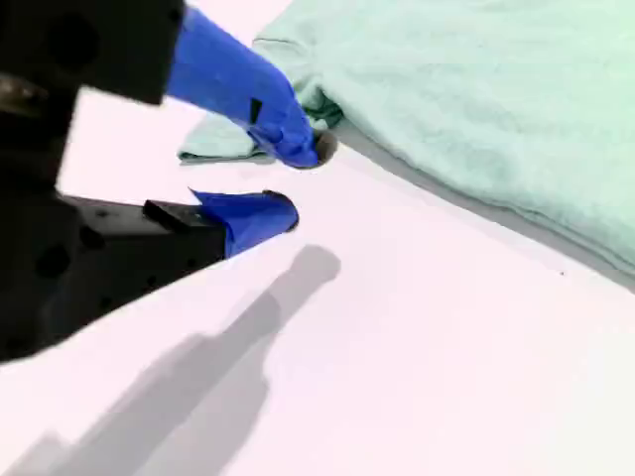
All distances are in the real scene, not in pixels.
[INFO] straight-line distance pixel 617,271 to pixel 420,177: 85 millimeters
